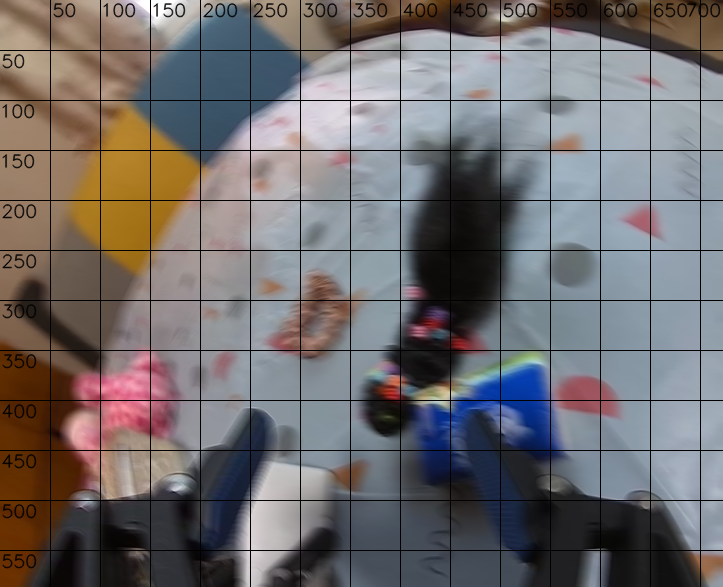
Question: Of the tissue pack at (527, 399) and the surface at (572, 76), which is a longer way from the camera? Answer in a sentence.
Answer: Ranking the tissue pack at (527, 399) and the surface at (572, 76) by depth, the farther comes out as the surface at (572, 76).

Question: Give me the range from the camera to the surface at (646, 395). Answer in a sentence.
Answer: Relative to the camera, the surface at (646, 395) sits at a depth of 12.4 cm.

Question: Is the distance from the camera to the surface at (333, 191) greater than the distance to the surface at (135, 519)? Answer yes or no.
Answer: Yes.

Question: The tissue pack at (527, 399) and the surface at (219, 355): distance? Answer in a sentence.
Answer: From the tissue pack at (527, 399) to the surface at (219, 355) it is 34.6 cm.

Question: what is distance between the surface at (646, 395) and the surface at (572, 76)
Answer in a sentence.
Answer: The segment joining the surface at (646, 395) and the surface at (572, 76) has a length of 29.8 cm.

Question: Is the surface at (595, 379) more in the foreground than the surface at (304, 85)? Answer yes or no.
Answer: Yes.

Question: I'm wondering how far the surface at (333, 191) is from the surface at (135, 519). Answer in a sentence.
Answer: Measured point to point, the surface at (135, 519) and the surface at (333, 191) are 34.9 cm apart.

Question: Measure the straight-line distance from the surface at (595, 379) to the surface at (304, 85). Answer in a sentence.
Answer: A string stretched from the surface at (595, 379) to the surface at (304, 85) would measure 65.8 cm.

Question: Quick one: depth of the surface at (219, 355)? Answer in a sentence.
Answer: The surface at (219, 355) lies at roughly 38.3 cm from the camera.

